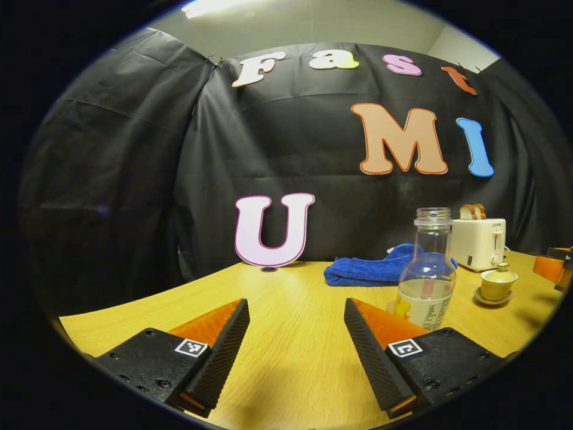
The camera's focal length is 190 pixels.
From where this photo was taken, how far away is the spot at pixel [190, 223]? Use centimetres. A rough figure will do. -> 80 centimetres
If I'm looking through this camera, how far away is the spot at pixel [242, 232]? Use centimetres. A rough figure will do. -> 69 centimetres
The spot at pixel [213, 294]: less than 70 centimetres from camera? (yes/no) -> yes
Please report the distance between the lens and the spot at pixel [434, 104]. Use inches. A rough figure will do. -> 21 inches
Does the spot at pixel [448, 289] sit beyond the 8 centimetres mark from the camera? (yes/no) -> yes
